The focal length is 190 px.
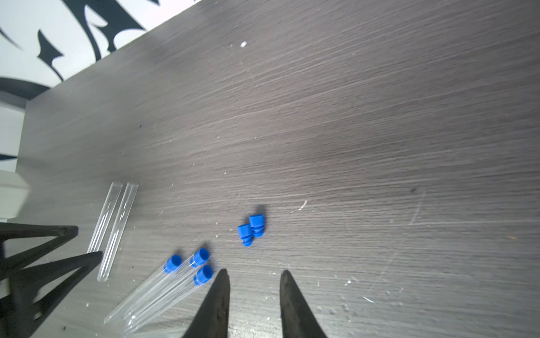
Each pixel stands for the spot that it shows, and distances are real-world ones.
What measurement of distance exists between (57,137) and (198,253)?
0.527m

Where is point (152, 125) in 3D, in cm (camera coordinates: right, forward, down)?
(-18.5, 32.3, -7.2)

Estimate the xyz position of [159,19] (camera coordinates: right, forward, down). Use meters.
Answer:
(-0.199, 0.373, -0.278)

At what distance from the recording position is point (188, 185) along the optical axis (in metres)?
0.269

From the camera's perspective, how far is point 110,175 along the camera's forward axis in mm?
349

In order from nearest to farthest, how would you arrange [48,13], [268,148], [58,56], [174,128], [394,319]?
1. [394,319]
2. [268,148]
3. [174,128]
4. [48,13]
5. [58,56]

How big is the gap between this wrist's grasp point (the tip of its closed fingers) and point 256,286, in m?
0.127

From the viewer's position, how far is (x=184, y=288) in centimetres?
24.4

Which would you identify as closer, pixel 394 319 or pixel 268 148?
pixel 394 319

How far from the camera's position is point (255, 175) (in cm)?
22.7

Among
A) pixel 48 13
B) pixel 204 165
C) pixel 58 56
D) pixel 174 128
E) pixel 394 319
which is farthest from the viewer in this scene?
pixel 58 56

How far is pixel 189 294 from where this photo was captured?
0.239 metres

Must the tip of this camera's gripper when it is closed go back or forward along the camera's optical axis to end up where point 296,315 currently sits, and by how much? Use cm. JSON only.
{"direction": "back", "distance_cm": 3.1}

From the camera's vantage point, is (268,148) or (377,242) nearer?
(377,242)

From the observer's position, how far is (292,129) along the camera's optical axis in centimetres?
21.7

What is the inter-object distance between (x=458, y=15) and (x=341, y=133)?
0.455 ft

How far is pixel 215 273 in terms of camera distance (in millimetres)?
227

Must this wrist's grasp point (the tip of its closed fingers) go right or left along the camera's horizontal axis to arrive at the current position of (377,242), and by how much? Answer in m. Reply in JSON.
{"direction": "right", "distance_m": 0.102}

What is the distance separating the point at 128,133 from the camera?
34.7 centimetres

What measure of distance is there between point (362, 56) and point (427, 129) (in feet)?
0.310

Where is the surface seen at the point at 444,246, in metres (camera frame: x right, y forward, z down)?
(0.145, 0.148, 0.055)

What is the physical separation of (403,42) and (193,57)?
0.944 feet

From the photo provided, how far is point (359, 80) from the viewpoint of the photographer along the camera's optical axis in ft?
0.648

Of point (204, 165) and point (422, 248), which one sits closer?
point (422, 248)

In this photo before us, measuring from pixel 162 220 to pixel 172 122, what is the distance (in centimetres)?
14.1

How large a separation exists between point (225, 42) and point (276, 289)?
1.047ft

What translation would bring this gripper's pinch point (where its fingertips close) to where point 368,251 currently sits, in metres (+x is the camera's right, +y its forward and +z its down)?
(0.095, 0.072, 0.016)
